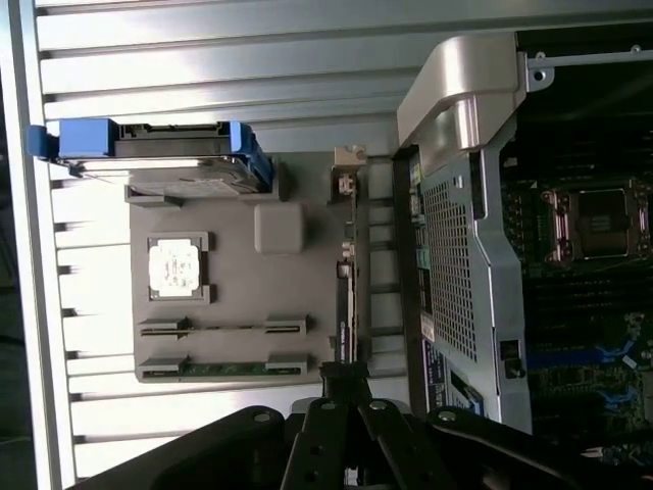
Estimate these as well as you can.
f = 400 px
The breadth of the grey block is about 2.9 centimetres.
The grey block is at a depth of 22.7 centimetres.
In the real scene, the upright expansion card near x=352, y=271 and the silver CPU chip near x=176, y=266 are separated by 16.0 centimetres, point to point.
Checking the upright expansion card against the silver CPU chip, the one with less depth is the upright expansion card.
